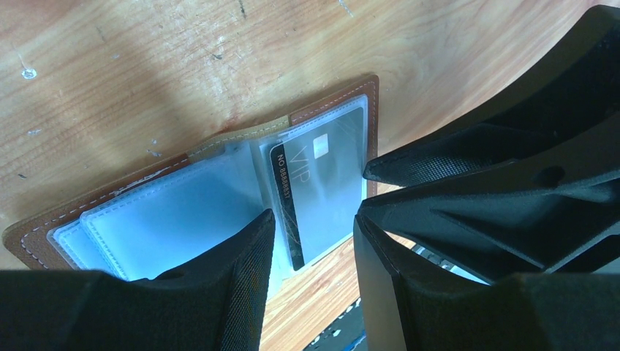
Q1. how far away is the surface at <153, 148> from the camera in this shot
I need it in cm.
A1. 11.2

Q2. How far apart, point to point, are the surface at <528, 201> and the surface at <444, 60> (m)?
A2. 0.107

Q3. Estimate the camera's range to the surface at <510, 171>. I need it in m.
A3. 0.116

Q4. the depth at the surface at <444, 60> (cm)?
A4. 19.0

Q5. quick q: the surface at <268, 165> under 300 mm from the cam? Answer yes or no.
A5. yes

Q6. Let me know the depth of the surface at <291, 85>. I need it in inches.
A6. 5.3

